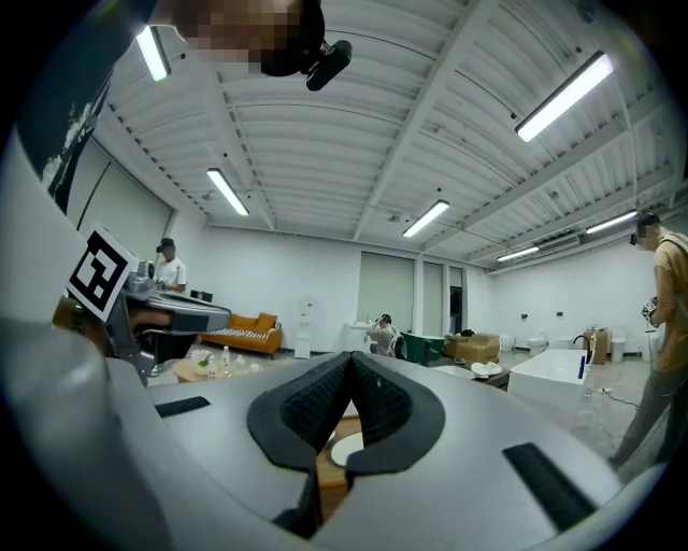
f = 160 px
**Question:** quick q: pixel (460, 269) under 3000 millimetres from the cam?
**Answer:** No

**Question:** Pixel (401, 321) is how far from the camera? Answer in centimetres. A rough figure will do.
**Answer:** Estimated at 376 centimetres.

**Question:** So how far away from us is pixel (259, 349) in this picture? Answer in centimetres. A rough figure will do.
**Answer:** I'd say 247 centimetres.

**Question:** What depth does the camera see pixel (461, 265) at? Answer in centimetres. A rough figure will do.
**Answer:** Maybe 434 centimetres.

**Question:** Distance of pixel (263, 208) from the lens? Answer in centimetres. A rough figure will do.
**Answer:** Roughly 260 centimetres.

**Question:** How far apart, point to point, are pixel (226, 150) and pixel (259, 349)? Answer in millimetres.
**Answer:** About 2954 millimetres, straight-line.

